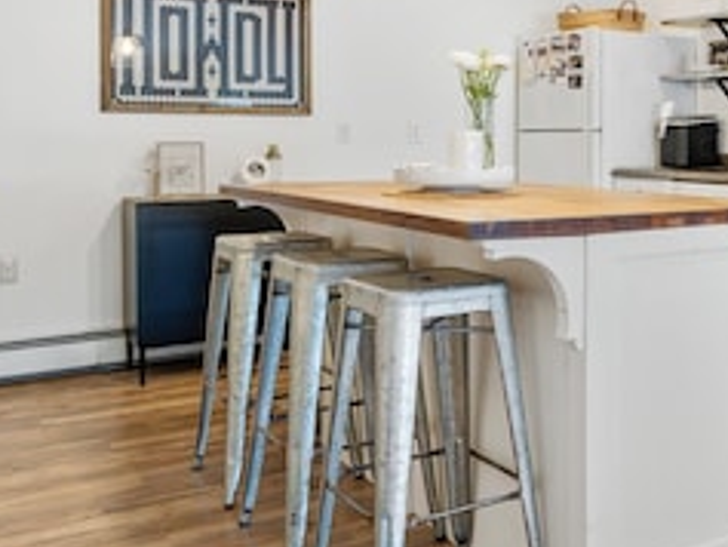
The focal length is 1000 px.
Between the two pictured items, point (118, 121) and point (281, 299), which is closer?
point (281, 299)

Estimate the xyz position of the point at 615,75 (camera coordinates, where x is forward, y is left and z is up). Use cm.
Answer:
(513, -134, 106)

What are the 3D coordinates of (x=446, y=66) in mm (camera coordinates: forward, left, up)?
(5615, -475, 1174)

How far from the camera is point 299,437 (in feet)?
8.34

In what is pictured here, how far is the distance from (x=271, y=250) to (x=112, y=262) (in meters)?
2.02

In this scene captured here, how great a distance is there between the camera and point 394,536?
82.4 inches

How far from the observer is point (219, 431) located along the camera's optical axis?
12.9 ft

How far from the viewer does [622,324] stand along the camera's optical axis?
82.6 inches

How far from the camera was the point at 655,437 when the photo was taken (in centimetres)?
217

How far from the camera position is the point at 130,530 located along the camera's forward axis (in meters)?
3.04

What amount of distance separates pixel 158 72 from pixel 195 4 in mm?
375

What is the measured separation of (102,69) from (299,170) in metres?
1.03

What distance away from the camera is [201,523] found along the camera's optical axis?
120 inches

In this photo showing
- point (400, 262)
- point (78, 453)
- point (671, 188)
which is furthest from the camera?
point (671, 188)

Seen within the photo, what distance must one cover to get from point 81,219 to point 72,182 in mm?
172

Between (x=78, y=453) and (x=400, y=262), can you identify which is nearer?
(x=400, y=262)

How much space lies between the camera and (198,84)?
508cm

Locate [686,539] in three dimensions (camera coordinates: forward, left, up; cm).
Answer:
(224, -74, -61)

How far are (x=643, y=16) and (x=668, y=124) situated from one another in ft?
2.73

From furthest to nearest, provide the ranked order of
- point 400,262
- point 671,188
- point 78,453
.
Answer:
point 671,188 → point 78,453 → point 400,262

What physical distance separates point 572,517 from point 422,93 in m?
3.73

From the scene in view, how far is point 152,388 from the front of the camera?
15.3 ft
